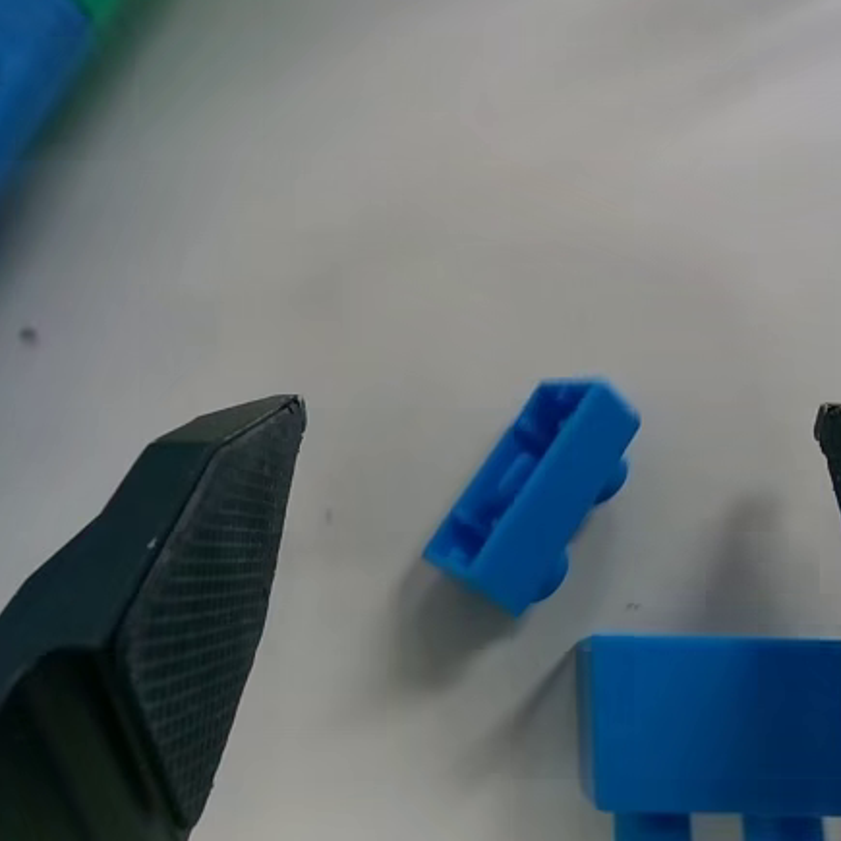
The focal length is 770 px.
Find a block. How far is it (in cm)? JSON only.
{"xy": [555, 464], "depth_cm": 10.4}
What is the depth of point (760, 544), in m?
0.114
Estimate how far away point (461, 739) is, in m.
0.108
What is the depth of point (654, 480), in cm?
11.7
